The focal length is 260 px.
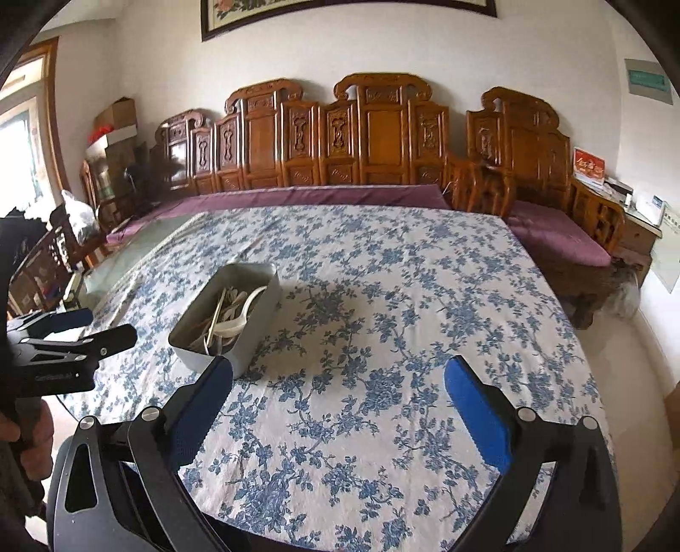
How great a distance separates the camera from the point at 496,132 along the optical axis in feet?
3.430

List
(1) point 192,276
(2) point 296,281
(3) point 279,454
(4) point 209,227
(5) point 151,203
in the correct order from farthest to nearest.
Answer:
(5) point 151,203 → (4) point 209,227 → (1) point 192,276 → (2) point 296,281 → (3) point 279,454

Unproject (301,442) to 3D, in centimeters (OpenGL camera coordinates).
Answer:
(-4.2, -17.7, -25.8)

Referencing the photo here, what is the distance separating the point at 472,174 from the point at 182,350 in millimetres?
930

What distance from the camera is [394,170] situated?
1271 millimetres

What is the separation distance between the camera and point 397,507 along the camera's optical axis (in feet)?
0.619

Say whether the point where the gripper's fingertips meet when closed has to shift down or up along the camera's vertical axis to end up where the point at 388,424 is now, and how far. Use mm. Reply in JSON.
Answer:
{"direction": "down", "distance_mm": 123}

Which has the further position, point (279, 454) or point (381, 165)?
point (381, 165)

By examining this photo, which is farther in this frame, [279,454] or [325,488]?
[279,454]

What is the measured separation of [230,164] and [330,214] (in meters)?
1.104

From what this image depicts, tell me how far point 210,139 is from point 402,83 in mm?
1230

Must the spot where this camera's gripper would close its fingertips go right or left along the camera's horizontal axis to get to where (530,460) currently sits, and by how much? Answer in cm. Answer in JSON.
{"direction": "right", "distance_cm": 5.3}

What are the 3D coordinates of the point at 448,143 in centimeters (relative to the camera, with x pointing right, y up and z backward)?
(57.6, 75.3, -114.0)

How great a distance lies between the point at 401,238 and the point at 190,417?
0.592m

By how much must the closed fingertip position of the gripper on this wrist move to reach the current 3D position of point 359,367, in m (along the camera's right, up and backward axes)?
(0.027, -0.072, -0.208)

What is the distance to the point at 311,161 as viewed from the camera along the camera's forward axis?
4.392 ft

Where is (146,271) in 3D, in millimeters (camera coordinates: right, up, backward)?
(-526, 43, -579)

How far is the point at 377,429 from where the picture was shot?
0.872 ft

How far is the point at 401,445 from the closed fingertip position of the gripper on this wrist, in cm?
19.6

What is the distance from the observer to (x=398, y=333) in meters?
0.379

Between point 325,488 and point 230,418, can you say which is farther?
point 230,418

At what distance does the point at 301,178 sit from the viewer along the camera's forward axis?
1.395 meters

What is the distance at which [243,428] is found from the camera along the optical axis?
0.886ft

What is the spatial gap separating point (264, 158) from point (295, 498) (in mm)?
1578

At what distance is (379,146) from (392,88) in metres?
0.348

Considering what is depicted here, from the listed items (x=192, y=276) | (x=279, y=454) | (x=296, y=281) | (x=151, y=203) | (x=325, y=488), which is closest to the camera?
(x=325, y=488)

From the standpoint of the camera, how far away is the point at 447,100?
1.061 m
